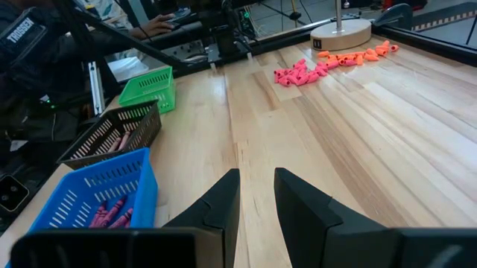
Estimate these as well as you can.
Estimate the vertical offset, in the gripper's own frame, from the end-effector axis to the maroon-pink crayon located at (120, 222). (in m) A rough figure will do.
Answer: 0.14 m down
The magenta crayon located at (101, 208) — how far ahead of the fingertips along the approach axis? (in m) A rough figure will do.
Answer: 0.16 m
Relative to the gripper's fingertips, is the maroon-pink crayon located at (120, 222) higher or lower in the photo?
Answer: lower
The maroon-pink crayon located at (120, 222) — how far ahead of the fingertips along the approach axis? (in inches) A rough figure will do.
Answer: 5 in
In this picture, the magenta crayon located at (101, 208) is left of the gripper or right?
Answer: left
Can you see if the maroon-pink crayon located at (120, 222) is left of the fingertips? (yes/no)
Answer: yes
